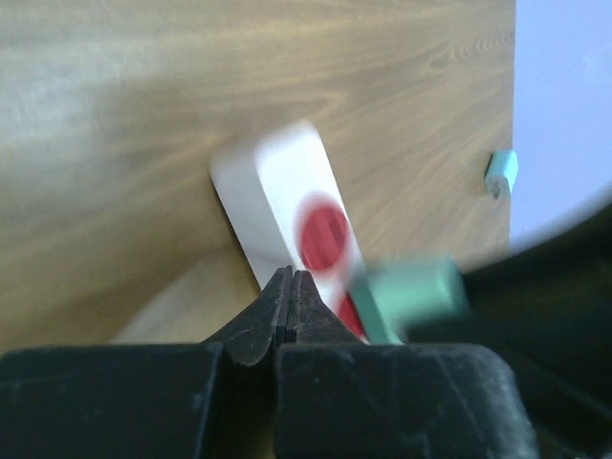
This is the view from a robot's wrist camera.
Question: camera to the surface at (360,303) distance pls
Reply in plain English.
Answer: Relative to the camera, the surface at (360,303) sits at a depth of 16.9 centimeters.

Question: Estimate the camera's range to the surface at (251,306). Reply in plain English.
Answer: The camera is separated from the surface at (251,306) by 10.2 centimeters.

Question: Is it the surface at (273,245) or the surface at (448,220) that's farther from the camera? Reply in plain English.
Answer: Ranking the surface at (273,245) and the surface at (448,220) by depth, the farther comes out as the surface at (448,220).

Question: Find the difference in distance from the camera, the surface at (411,256) versus the surface at (131,225). Reply in plain English.
Answer: The depth gap between the surface at (131,225) and the farther surface at (411,256) is 19.0 centimeters.

Question: If you measured straight from the surface at (139,277) to the surface at (448,220) with a ruler, what would you get? Reply in plain English.
Answer: From the surface at (139,277) to the surface at (448,220) it is 32.1 centimeters.

